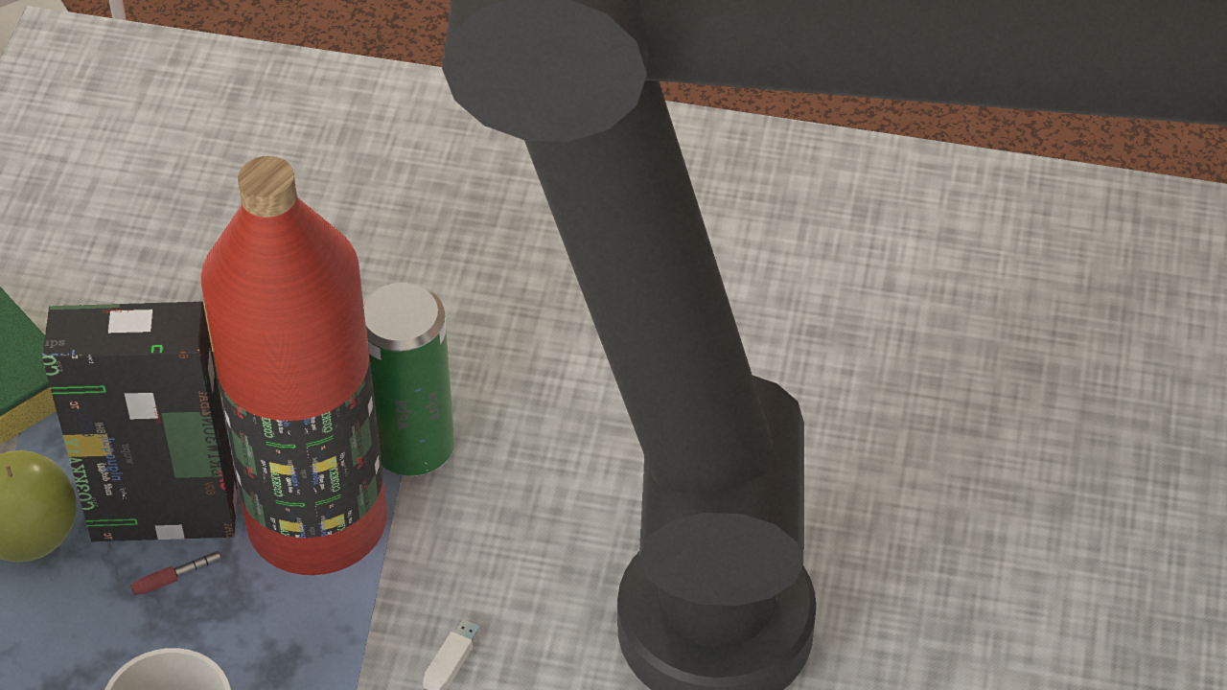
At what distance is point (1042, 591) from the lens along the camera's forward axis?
1591 millimetres

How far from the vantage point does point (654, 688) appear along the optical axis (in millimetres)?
1538

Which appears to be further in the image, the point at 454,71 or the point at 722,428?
the point at 722,428

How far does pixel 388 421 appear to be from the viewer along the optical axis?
5.248 feet

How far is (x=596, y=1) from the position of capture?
111.9cm

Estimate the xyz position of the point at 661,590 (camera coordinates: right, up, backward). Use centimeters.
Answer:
(2.8, -14.4, -152.7)

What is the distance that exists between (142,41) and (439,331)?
47.1 cm

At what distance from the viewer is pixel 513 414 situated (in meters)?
1.678

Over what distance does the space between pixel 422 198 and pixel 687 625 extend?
425 mm

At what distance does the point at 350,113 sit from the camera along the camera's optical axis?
1851 mm

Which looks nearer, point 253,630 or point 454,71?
point 454,71

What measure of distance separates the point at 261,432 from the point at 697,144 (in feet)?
1.543

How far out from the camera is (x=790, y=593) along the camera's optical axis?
5.079ft

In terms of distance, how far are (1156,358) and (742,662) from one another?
0.384 m

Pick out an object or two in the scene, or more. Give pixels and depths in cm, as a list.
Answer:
- plug (172, 574): 158.6 cm
- can (410, 378): 156.4 cm

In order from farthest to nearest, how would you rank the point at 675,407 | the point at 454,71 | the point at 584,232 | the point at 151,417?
1. the point at 151,417
2. the point at 675,407
3. the point at 584,232
4. the point at 454,71

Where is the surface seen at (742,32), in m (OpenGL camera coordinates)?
(0.057, 0.139, -1.154)

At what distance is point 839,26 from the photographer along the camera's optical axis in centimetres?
115.7
